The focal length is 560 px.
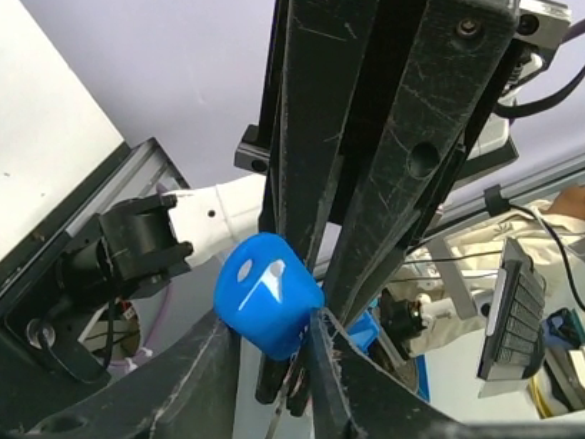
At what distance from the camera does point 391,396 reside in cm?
8.4

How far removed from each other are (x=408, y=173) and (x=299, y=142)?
0.100 feet

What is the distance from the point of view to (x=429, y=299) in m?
1.548

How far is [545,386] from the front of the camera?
8.138ft

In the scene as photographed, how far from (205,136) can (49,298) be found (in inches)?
13.87

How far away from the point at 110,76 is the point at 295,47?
2.265ft

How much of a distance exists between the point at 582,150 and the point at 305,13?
2.251 feet

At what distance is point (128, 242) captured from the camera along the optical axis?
49.6 centimetres

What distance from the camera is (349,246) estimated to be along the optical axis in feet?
0.509

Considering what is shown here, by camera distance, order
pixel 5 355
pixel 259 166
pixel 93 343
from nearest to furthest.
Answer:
pixel 259 166 < pixel 5 355 < pixel 93 343

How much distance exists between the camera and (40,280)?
527mm

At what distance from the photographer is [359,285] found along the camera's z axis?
0.519 ft

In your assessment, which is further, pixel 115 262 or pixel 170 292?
pixel 170 292

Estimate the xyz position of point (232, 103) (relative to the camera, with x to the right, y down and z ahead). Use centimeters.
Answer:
(-8.2, -15.7, 77.5)

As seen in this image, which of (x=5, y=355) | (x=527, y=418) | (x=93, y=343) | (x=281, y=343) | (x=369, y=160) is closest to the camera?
(x=281, y=343)

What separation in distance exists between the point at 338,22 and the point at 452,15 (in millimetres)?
28

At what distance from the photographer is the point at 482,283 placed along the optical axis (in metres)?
0.864

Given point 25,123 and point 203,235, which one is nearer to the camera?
point 203,235

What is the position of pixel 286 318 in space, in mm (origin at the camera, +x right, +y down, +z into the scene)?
(-1, 24, 135)

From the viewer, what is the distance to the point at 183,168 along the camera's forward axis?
0.834 m

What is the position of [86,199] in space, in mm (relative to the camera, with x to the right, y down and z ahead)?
(-239, -23, 652)

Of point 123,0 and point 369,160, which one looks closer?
point 369,160

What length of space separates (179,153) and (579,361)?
7.978 feet
